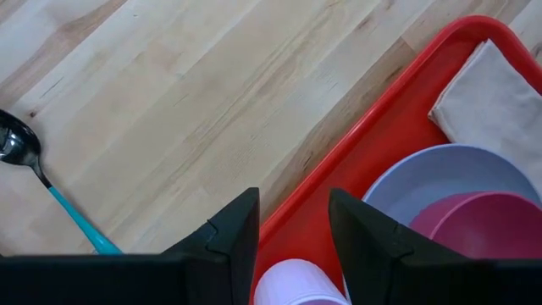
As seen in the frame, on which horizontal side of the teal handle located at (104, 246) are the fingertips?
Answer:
Right
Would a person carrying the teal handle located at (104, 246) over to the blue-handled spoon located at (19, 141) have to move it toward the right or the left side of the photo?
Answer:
Left
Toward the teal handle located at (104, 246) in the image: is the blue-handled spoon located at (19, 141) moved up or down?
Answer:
Down
